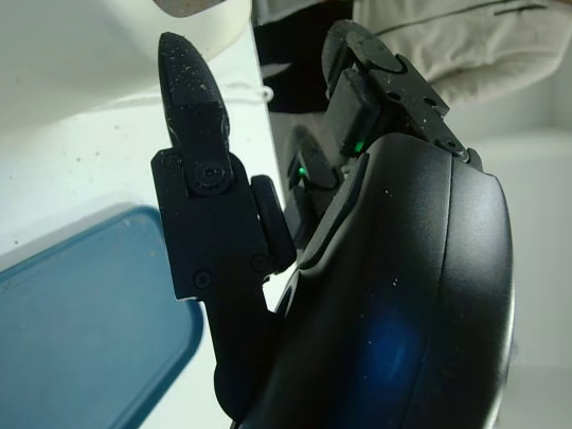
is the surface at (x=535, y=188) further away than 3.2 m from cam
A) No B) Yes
A) No
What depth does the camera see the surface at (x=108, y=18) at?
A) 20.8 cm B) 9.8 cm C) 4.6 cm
B) 9.8 cm
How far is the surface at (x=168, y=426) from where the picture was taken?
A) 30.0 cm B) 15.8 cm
A) 30.0 cm
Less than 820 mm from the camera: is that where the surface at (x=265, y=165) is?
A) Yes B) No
A) Yes
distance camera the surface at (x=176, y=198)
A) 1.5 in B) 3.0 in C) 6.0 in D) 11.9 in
B) 3.0 in
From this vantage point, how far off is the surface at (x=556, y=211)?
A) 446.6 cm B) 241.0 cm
B) 241.0 cm
